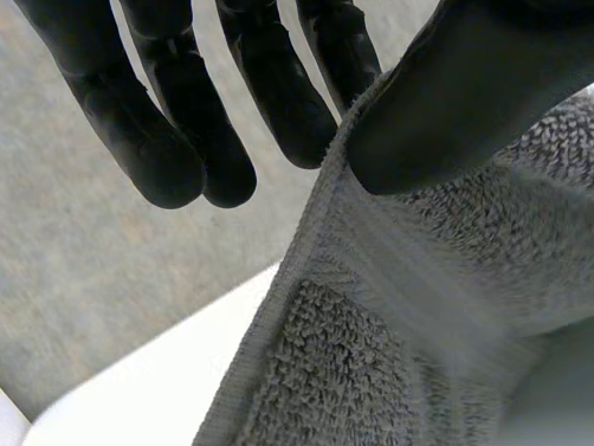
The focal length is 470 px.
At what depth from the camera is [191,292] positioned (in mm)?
688

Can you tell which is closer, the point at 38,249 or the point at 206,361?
the point at 206,361

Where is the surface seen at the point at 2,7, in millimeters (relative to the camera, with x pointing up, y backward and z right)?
(265, -563, -361)

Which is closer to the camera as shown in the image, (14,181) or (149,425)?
(149,425)

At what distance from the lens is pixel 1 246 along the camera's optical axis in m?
0.611

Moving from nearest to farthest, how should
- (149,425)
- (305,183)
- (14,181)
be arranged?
(149,425) < (14,181) < (305,183)

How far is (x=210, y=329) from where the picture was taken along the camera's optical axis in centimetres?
61.0

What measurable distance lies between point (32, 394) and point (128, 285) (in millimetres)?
198

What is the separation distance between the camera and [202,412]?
0.444 m

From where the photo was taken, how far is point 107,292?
2.155ft

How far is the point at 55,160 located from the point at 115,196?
8.8 centimetres

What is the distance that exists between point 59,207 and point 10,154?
0.292ft

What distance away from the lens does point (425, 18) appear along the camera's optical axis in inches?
27.99

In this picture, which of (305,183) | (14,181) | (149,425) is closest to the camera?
(149,425)

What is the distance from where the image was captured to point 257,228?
698 mm

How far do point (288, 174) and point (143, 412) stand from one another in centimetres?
36.9

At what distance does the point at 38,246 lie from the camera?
0.623m

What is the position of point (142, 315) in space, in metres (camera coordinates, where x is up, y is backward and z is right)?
(-0.133, -0.675, -0.222)

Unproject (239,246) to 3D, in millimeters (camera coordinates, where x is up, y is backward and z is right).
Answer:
(-35, -696, -85)

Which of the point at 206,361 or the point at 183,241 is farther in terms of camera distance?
the point at 183,241

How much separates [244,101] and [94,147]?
213mm

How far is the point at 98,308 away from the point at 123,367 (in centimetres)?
8.9

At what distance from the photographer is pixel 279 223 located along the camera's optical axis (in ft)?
2.317
